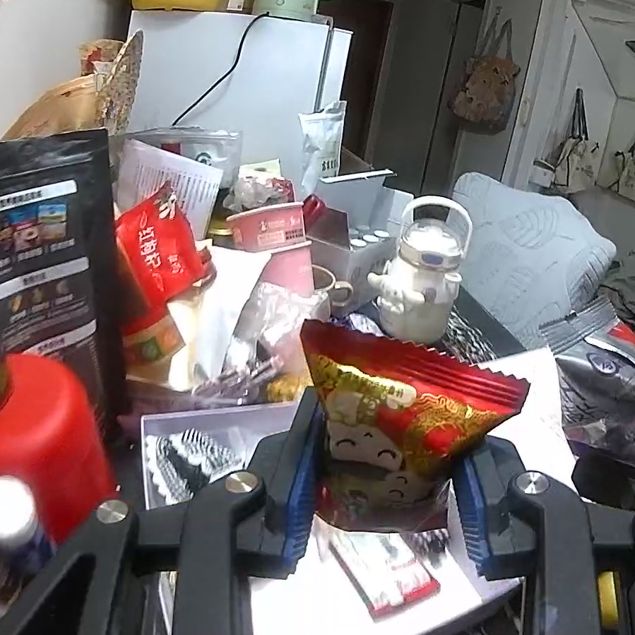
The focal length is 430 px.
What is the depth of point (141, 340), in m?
0.308
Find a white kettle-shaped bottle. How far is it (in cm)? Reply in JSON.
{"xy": [419, 277], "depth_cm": 54.1}
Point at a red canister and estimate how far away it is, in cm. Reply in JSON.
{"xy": [32, 445], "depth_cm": 15.0}
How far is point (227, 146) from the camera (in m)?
0.496
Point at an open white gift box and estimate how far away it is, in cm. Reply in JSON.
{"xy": [186, 430], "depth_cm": 31.9}
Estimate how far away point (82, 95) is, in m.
0.228
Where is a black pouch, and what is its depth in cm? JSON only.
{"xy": [43, 247], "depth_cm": 22.1}
